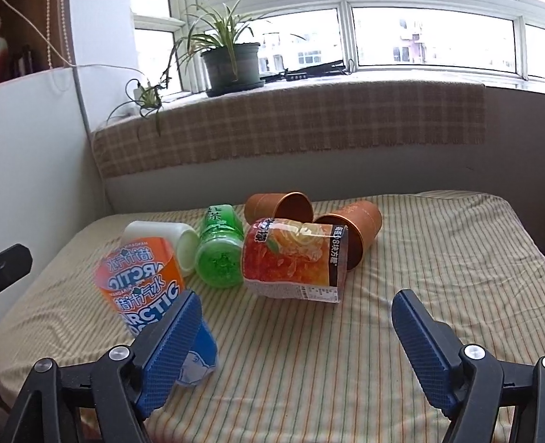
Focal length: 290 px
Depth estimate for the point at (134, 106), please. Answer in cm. ~76.6 cm
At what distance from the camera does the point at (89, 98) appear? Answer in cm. ~62.3 cm
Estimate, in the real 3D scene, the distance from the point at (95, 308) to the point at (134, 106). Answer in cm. ~65.5 cm
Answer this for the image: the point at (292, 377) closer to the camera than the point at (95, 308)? yep
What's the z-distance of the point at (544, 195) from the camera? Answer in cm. ~47.6 cm
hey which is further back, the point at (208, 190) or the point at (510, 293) the point at (208, 190)
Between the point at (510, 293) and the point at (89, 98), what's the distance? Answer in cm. ~93.7 cm
